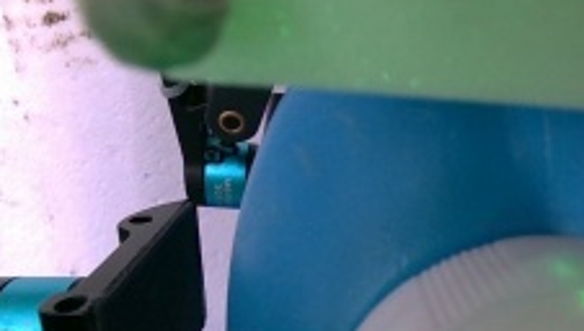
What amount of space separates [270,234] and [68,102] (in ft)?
0.765

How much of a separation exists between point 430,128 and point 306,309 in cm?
3.1

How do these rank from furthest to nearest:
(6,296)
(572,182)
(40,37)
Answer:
1. (40,37)
2. (6,296)
3. (572,182)

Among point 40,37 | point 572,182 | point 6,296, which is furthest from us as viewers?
point 40,37

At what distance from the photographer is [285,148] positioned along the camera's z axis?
0.083 m

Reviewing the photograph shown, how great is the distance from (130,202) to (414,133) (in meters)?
0.240

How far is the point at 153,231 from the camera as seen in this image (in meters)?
0.109

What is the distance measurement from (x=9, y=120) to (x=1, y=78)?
20mm

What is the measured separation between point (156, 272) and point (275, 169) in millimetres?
36

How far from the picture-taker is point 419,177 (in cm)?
7.5

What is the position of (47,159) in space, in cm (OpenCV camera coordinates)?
(-12.0, -0.2, 29.2)

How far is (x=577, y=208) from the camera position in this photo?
72mm

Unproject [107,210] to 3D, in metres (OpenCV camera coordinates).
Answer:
(-0.093, 0.024, 0.295)

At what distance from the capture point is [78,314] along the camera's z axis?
0.278ft

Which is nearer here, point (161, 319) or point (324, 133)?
point (324, 133)

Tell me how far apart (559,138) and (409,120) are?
0.020 meters

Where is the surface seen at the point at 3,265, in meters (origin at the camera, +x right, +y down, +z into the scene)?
(-0.148, 0.052, 0.301)

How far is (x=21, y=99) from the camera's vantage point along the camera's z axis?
28.8 cm

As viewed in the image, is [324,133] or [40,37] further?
[40,37]

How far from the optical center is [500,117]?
73mm

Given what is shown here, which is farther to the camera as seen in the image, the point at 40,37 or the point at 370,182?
the point at 40,37

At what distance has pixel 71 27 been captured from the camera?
0.925 feet

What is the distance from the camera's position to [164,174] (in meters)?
0.290
